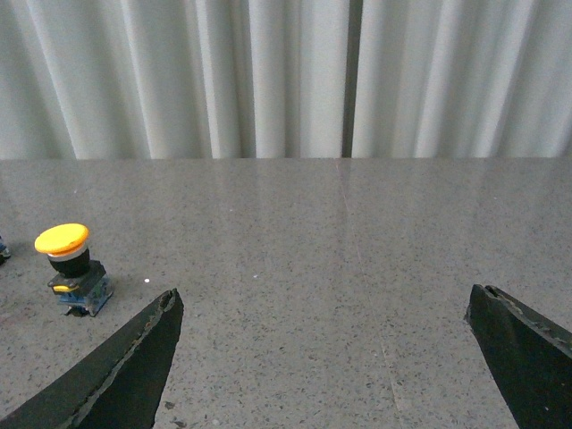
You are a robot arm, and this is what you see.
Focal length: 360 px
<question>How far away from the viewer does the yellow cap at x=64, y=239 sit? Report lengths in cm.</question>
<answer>28.8cm</answer>
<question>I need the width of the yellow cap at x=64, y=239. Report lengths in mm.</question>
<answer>38mm</answer>
